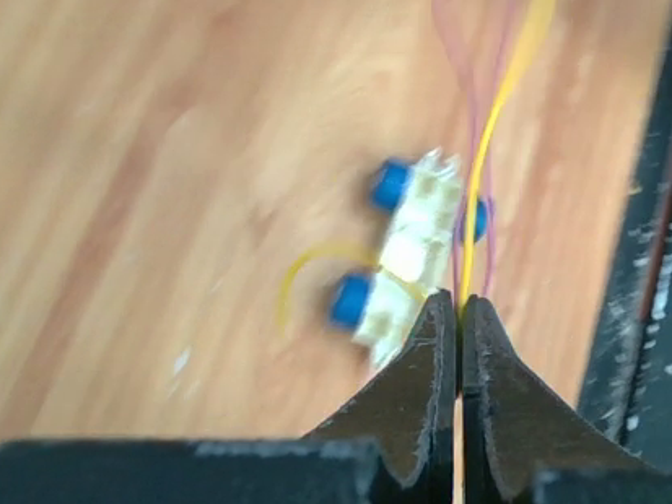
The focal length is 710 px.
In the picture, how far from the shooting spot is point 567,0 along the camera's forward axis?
433 mm

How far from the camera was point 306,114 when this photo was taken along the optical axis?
38.2 centimetres

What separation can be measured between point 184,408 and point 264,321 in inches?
2.12

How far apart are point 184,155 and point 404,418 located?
300 millimetres

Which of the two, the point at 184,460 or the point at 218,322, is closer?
the point at 184,460

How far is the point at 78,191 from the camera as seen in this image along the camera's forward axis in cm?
35.1

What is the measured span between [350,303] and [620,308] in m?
0.181

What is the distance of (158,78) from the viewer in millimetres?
367

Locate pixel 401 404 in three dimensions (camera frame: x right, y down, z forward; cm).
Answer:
(0.8, 1.9, 8.9)

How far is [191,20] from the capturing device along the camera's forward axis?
375 millimetres

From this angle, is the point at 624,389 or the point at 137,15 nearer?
the point at 137,15

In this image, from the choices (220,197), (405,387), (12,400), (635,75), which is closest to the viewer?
(405,387)

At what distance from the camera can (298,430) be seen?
0.357 metres

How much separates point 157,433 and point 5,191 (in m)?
0.128

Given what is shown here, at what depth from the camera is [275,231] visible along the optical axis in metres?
0.369

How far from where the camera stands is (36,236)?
1.131 ft

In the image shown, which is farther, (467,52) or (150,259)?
(467,52)

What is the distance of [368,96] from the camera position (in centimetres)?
39.2

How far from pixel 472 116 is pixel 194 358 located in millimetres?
202

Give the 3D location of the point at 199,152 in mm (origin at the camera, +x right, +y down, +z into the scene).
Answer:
(-66, -50, 366)

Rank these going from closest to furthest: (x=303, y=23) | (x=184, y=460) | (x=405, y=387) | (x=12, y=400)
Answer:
(x=184, y=460) < (x=405, y=387) < (x=12, y=400) < (x=303, y=23)

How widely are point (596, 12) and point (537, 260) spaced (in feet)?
0.581

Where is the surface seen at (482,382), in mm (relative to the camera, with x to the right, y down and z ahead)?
(20, 18, 94)
